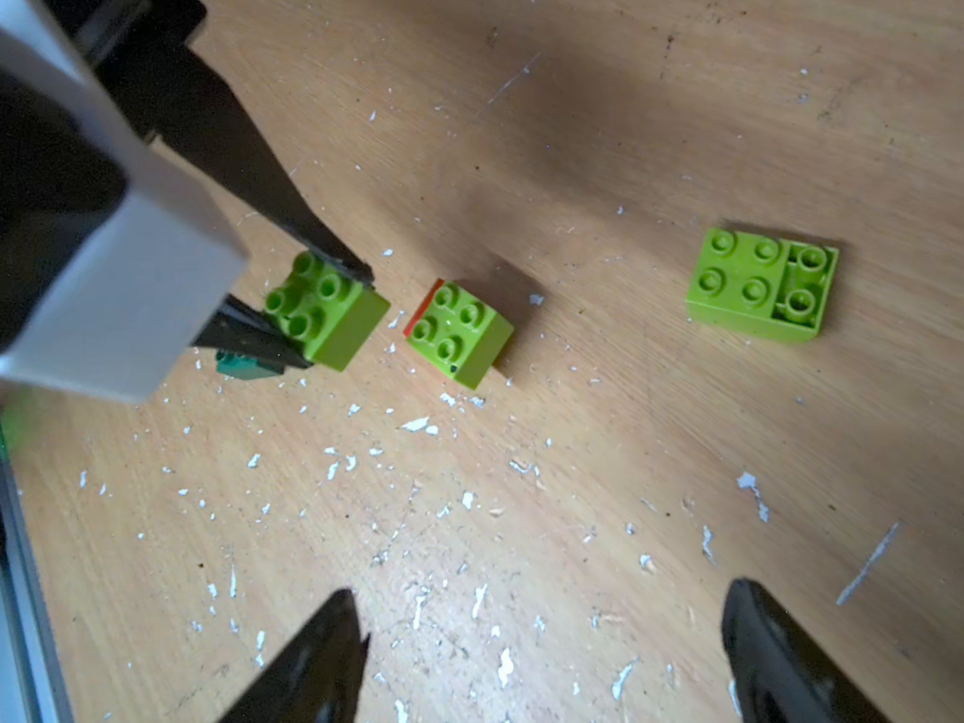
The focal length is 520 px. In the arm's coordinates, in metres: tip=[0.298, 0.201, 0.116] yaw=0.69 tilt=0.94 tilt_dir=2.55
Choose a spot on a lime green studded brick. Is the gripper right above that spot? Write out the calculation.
Lime green studded brick: pixel (326, 310)
Spot straight below the gripper: (645, 592)
Offset right in the picture: about -0.090 m
Offset up in the picture: about 0.084 m
Picture right, in the arm's axes = (cos(yaw), sin(yaw)) = (cos(0.69), sin(0.69)) = (0.771, 0.637)
Picture up, in the arm's axes = (-sin(yaw), cos(yaw)) = (-0.637, 0.771)
Move = offset right * picture right + offset up * picture up = -0.090 * (0.771, 0.637) + 0.084 * (-0.637, 0.771) = (-0.123, 0.007) m
New position = tip + move = (0.298, 0.201) + (-0.123, 0.007) = (0.175, 0.208) m
Distance to move = sqrt((-0.123)^2 + 0.007^2) = 0.123 m
Lined up (within 0.02 m)? 0.123 >= 0.02, so no
